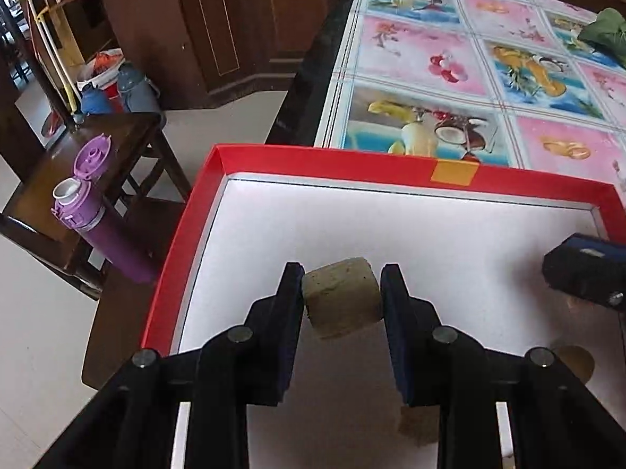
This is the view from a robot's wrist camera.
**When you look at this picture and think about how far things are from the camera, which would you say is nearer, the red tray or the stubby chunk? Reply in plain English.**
Weighing the red tray against the stubby chunk for camera distance, the nearer is the stubby chunk.

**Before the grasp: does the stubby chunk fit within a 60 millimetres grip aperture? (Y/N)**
Y.

